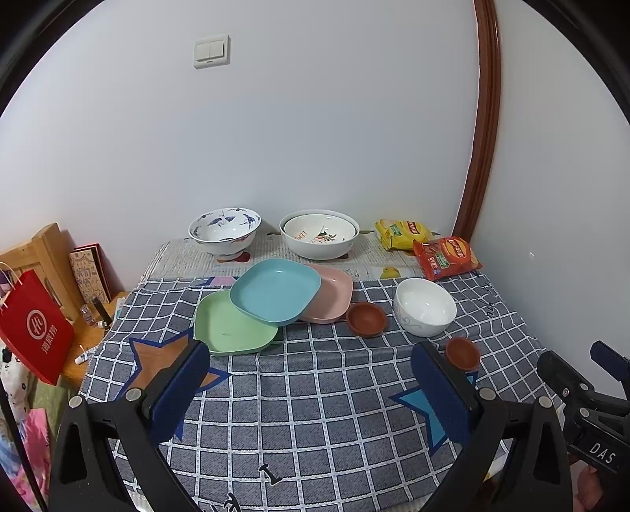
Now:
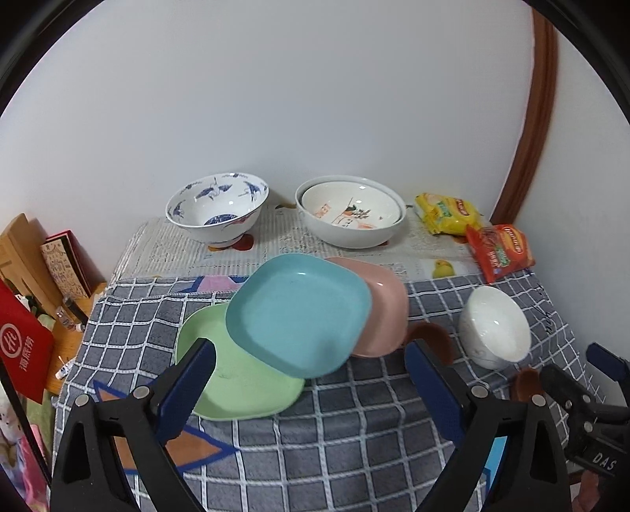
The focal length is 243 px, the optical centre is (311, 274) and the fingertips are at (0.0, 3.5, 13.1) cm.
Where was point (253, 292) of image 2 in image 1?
[247, 282]
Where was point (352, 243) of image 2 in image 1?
[319, 255]
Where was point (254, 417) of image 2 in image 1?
[243, 353]
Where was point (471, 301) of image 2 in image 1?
[402, 287]
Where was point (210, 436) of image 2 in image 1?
[212, 368]
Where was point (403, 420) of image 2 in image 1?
[344, 361]
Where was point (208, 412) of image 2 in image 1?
[213, 352]
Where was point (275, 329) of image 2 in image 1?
[260, 302]
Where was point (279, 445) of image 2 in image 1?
[258, 371]
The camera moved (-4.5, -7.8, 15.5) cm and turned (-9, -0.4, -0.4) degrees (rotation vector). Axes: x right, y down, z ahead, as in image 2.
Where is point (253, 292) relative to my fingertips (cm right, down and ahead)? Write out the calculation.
Match in image 1: (247, 282)
Lens distortion: small
Without the rotation = (247, 282) rotated by (9, 0.4, 0.4) degrees = (248, 243)
Disparity in y = 243 − 292 = -49 px
Pixels from centre = 243 − 274 = -31 px
Depth = (focal length × move down − pixels from centre × move ahead) ÷ disparity = (243 × (-7.8) − (-31) × 15.5) ÷ (-49) = (-1895.4 − (-480.5)) ÷ (-49) = -1414.9 ÷ (-49) = 28.9 cm
Right of the camera ≈ -7.1 cm
Down from the camera ≈ 2.3 cm
From the fingertips = (right, down, depth) − fingertips = (-7.1, 2.3, 28.9) − (0.0, 3.5, 13.1) = (-7.1, -1.2, 15.8) cm
Would closing now pinch that exact spot? no
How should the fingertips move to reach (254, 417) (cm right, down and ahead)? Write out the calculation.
Match in image 1: (243, 353)
Lens distortion: too large to triangulate
Estimated depth ≈ 20.6 cm
Right of the camera ≈ -5.6 cm
Down from the camera ≈ 14.3 cm
From the fingertips = (right, down, depth) − fingertips = (-5.6, 14.3, 20.6) − (0.0, 3.5, 13.1) = (-5.6, 10.8, 7.5) cm
Would closing now pinch that exact spot? no
